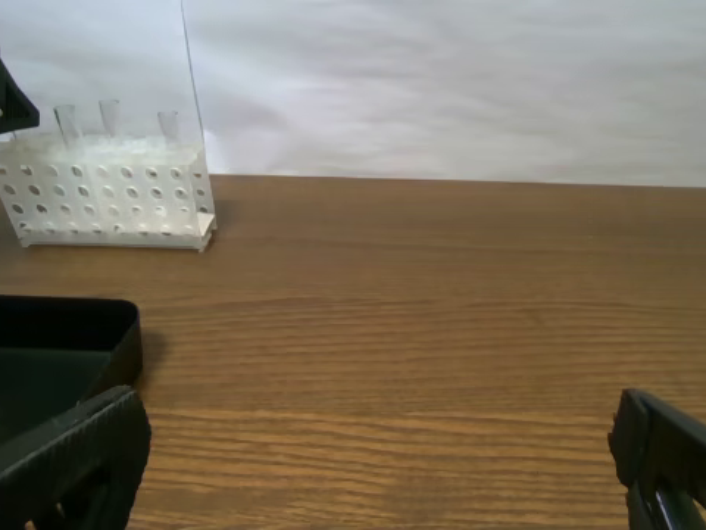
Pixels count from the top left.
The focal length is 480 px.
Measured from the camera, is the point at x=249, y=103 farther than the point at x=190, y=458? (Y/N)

Y.

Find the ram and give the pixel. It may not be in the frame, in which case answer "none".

none

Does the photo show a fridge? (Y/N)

N.

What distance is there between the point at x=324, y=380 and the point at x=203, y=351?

9.5 cm.

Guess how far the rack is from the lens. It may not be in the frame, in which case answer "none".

44.5 cm.

